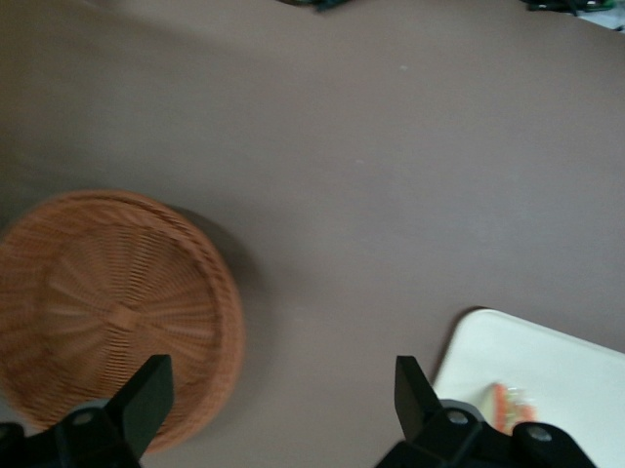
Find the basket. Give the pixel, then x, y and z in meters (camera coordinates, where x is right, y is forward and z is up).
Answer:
(107,311), at (-0.242, 0.440, -0.085)

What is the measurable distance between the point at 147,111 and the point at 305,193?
0.202m

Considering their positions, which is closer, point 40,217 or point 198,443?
point 40,217

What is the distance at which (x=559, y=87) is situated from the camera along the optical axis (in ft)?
1.336

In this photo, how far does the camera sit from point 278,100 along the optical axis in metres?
0.422

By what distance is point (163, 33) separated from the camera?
0.421 meters

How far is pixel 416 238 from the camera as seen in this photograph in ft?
1.414

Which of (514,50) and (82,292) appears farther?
(82,292)

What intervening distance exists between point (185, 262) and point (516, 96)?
0.410 metres

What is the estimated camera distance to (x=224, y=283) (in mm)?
387

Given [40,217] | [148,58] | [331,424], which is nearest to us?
[40,217]

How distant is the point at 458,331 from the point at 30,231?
0.482 metres

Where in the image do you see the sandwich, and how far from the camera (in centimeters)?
(508,404), 42.7 centimeters

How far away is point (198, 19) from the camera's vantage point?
0.418m

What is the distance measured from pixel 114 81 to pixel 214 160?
0.145m

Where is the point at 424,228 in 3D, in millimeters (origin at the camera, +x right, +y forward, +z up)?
(124, 429, 12)

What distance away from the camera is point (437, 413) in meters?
0.106

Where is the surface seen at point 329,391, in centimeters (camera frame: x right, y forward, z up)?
(1.7, 45.4, -18.3)

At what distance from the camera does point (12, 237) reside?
1.295 feet
